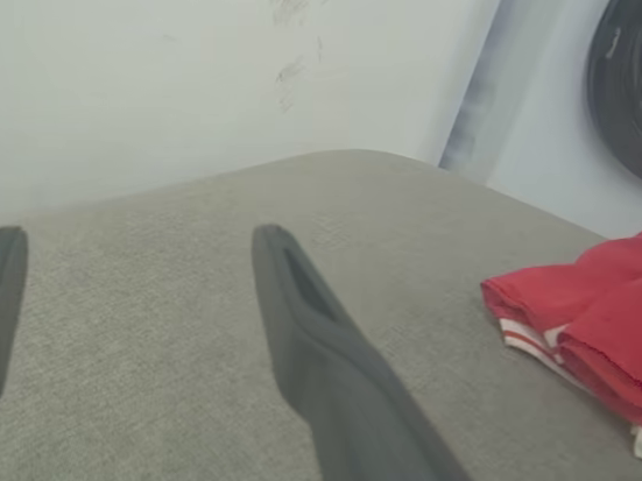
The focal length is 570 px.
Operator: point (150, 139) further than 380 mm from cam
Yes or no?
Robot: yes
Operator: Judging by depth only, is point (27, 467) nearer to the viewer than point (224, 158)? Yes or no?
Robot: yes
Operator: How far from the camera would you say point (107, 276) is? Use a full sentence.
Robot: From the look of it, point (107, 276) is 293 mm from the camera.
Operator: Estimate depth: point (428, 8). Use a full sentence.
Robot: Relative to the camera, point (428, 8) sits at a depth of 871 mm.
